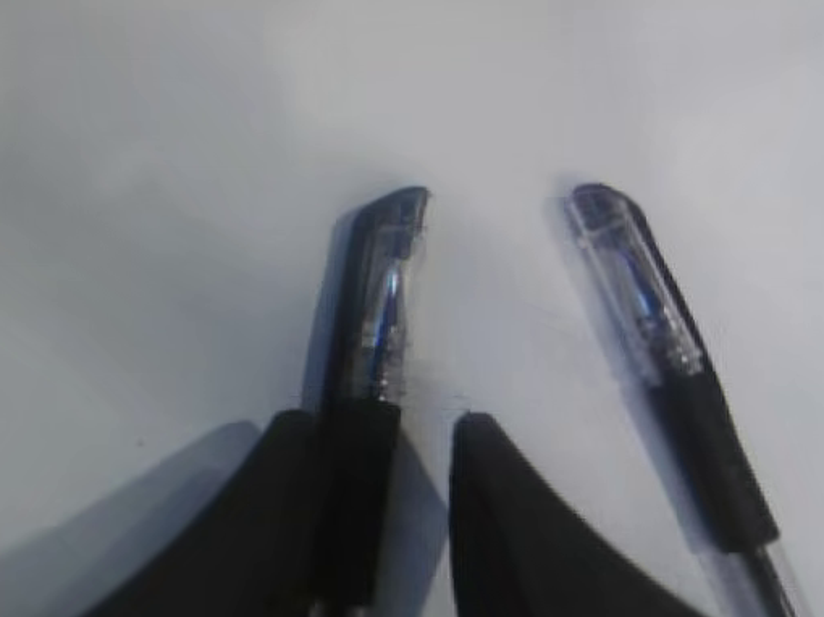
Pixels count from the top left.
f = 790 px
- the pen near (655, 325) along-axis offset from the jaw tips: 2.7 cm.
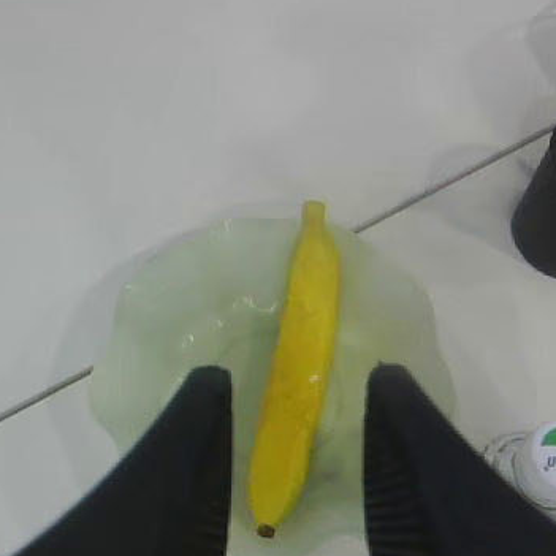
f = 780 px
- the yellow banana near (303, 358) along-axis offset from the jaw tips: 33.1 cm.
